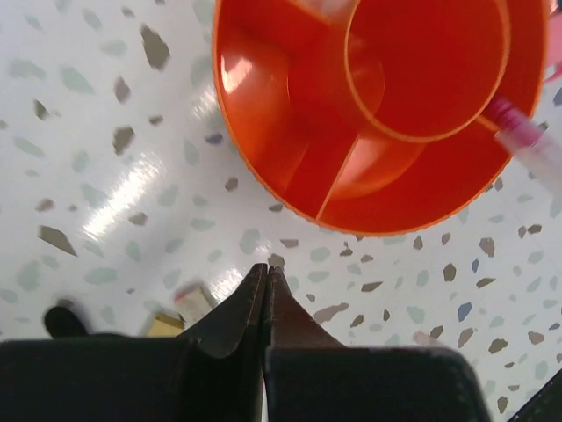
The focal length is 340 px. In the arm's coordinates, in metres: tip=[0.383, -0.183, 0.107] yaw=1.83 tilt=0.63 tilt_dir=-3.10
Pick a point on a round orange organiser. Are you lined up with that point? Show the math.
Round orange organiser: pixel (354, 101)
Where the gripper would land if lowered straight down: (251, 217)
Gap right in the picture ~ 0.029 m
Gap up in the picture ~ 0.069 m
Picture right, in the arm's axes = (cos(yaw), sin(yaw)) = (cos(1.83), sin(1.83)) = (-0.256, 0.967)
Picture up, in the arm's axes = (-sin(yaw), cos(yaw)) = (-0.967, -0.256)
Move = gap right * picture right + gap up * picture up = 0.029 * (-0.256, 0.967) + 0.069 * (-0.967, -0.256) = (-0.074, 0.010) m
Goal = tip + move = (0.383, -0.183) + (-0.074, 0.010) = (0.309, -0.173) m
Length of the move = sqrt((-0.074)**2 + 0.010**2) = 0.075 m
Lined up (within 0.02 m)? 0.075 >= 0.02, so no
